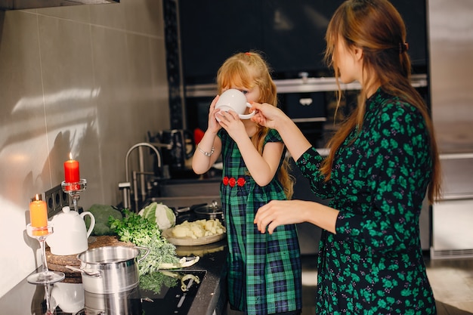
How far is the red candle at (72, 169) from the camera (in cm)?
197.9
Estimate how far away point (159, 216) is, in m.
2.34
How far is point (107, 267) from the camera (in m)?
1.68
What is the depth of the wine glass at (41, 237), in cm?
177.4
